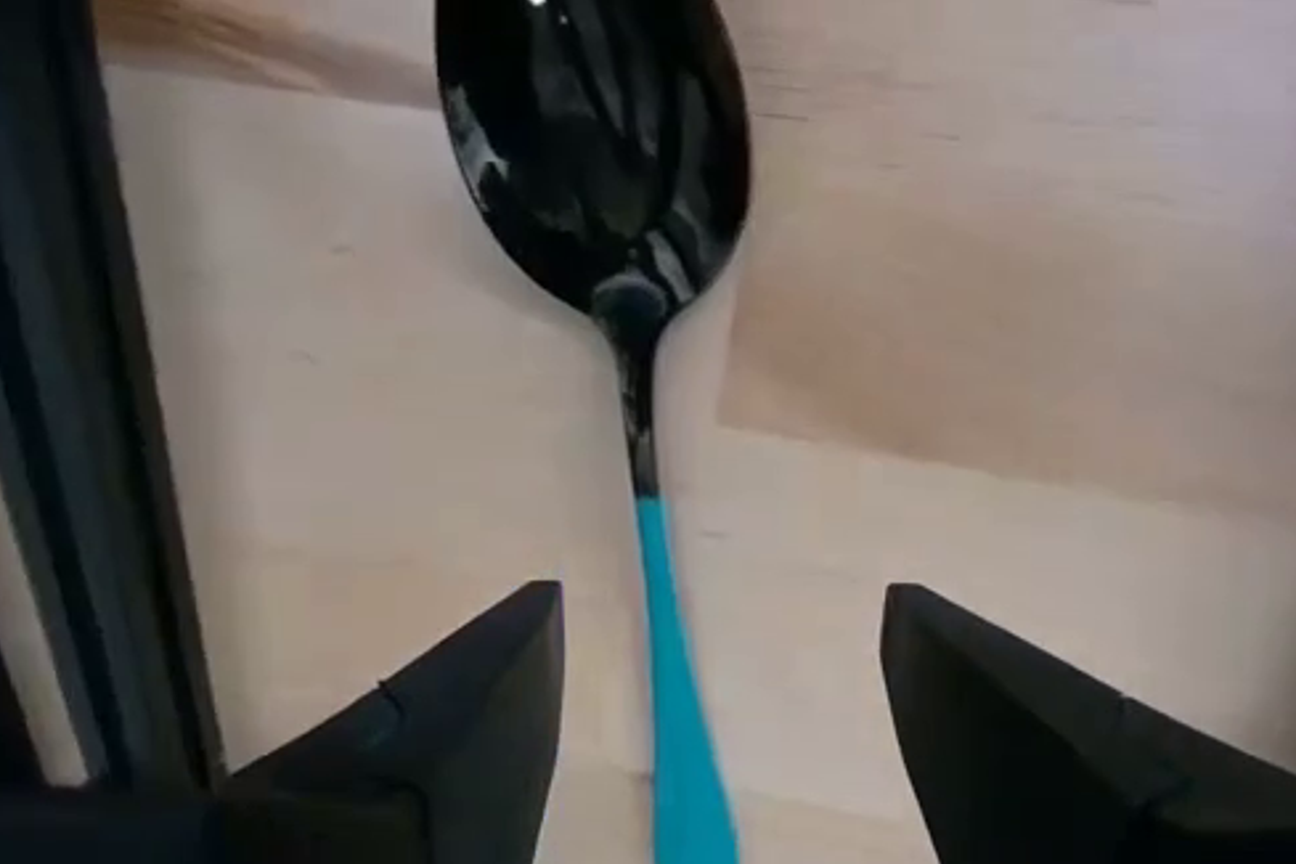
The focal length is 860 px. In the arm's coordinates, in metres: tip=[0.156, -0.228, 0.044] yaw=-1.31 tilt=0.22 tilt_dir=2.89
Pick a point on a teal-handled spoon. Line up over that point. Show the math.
Teal-handled spoon: pixel (637, 390)
Where the gripper would land: (744, 435)
Error right in the image ≈ -0.018 m
Error up in the image ≈ 0.010 m
Image right, in the arm's axes = (cos(yaw), sin(yaw)) = (cos(-1.31), sin(-1.31)) = (0.258, -0.966)
Image up, in the arm's axes = (-sin(yaw), cos(yaw)) = (0.966, 0.258)
Move = error right × image right + error up × image up = -0.018 × (0.258, -0.966) + 0.010 × (0.966, 0.258) = (0.005, 0.020) m
Goal = tip + move = (0.156, -0.228) + (0.005, 0.020) = (0.161, -0.208) m
Distance to move = √(0.005² + 0.020²) = 0.021 m
Lined up to begin with (within 0.02 m)? 0.021 ≥ 0.02, so no
